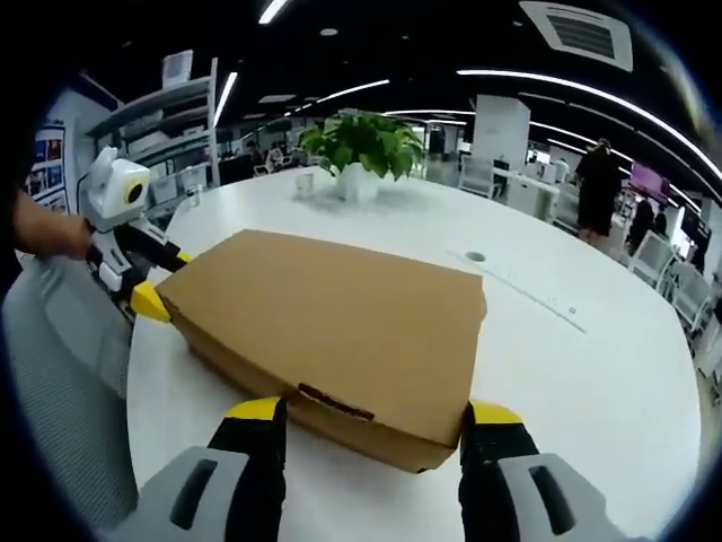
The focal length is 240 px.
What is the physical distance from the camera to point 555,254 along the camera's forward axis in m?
0.485

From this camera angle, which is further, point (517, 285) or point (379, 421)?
point (517, 285)

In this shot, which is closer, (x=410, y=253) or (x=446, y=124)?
(x=410, y=253)

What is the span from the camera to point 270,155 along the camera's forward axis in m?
4.700

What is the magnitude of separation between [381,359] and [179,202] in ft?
7.353

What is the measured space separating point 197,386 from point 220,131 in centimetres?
686.9

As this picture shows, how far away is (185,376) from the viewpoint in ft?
0.633

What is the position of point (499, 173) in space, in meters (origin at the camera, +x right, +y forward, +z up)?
(1.715, 2.608, 1.575)

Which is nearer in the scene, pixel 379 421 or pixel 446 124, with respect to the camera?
pixel 379 421

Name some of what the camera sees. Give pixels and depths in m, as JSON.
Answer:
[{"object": "potted plant", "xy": [361, 146], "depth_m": 0.578}, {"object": "box", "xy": [339, 315], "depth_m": 0.144}]

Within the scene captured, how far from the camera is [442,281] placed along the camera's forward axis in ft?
0.577

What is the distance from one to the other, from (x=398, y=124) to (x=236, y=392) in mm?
732

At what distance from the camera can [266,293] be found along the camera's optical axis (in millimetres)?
162

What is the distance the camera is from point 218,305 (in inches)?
5.88

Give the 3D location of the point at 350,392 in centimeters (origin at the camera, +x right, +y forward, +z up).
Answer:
(-1.0, 10.3, -4.7)

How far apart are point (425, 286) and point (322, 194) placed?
770 mm

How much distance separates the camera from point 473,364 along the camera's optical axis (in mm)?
115

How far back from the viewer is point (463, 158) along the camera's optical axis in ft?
9.010
